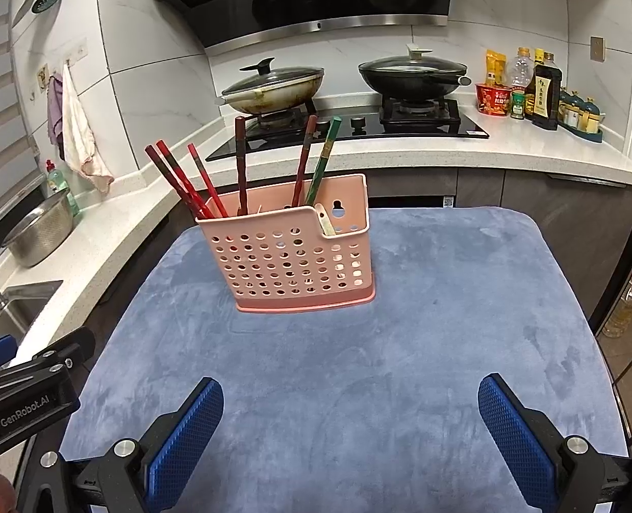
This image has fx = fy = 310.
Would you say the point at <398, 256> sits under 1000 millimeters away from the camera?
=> yes
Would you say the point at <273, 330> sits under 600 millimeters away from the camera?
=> yes
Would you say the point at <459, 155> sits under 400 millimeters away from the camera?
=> no
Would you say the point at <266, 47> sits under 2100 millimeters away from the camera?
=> yes
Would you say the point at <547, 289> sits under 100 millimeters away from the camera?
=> no
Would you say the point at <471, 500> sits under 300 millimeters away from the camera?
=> yes
